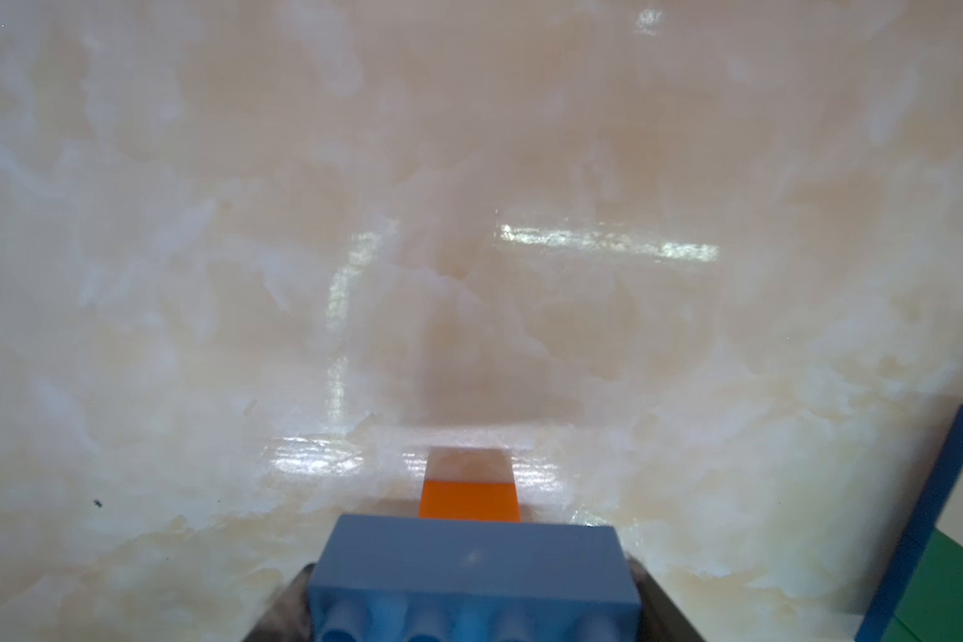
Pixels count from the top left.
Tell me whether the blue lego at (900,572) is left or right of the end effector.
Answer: Relative to the end effector, the blue lego at (900,572) falls on the right.
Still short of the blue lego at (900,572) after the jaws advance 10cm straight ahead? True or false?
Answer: false
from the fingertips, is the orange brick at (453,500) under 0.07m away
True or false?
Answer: true
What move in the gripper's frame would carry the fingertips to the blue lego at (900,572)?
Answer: The fingertips will meet the blue lego at (900,572) after a gripper-frame move of 15.7cm right, 4.6cm down and 4.3cm forward.
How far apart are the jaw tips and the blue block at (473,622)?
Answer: The Euclidean distance from the gripper fingertips to the blue block at (473,622) is 2.2cm.
